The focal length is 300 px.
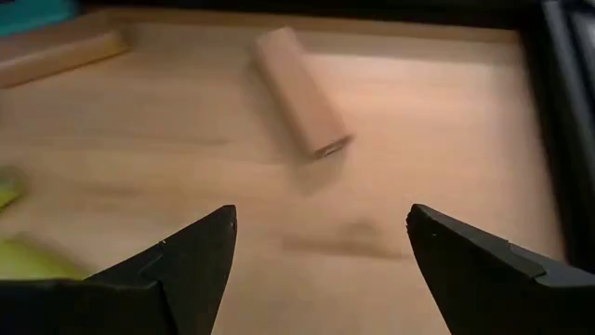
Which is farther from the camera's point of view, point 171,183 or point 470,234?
point 171,183

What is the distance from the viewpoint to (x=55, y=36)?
0.549 feet

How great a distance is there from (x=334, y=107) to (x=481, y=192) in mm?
84

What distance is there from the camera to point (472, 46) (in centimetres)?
17.5

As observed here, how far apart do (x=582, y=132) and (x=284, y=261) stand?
0.499ft

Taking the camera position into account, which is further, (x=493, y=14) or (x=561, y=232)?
(x=493, y=14)

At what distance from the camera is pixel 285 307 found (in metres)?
0.130

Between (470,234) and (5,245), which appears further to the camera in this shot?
(5,245)

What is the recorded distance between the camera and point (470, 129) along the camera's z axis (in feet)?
0.513

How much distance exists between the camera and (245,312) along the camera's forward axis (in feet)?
0.428

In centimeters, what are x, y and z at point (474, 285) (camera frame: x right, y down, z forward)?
(4.3, 2.8, 7.3)

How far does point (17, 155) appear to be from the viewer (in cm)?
15.7

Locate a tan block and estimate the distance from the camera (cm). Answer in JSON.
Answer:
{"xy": [293, 93], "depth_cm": 16.2}

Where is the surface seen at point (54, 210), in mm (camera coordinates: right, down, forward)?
(-119, 21, 146)

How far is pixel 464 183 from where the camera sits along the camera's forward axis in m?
0.146

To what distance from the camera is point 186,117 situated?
0.164 metres

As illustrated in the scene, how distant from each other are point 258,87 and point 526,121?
0.145 m

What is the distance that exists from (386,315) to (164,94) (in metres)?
0.160
